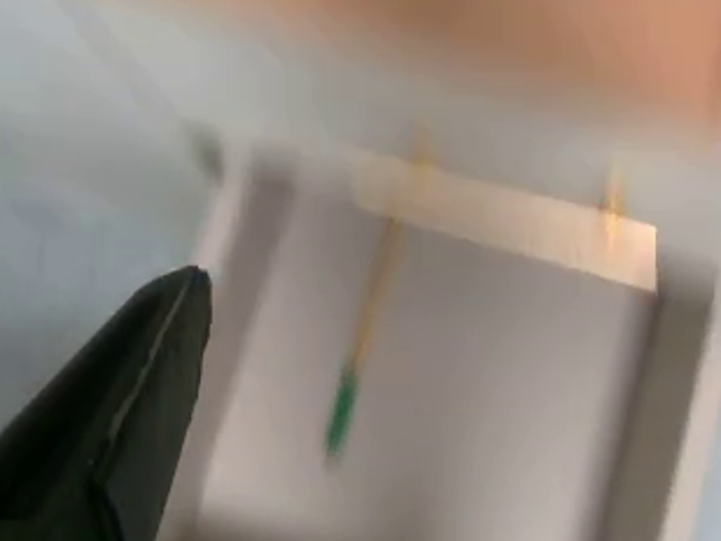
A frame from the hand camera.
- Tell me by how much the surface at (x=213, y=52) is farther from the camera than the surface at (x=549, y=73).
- 4.0 centimeters
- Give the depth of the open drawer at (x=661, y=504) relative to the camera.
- 48.1 centimeters
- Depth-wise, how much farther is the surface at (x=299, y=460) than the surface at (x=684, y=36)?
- 38.0 centimeters
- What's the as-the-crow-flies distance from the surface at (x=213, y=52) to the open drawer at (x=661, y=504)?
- 39.7 centimeters
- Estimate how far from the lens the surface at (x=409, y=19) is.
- 23.7 centimeters
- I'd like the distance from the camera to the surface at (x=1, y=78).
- 38.6 centimeters
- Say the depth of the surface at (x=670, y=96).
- 23.2 centimeters
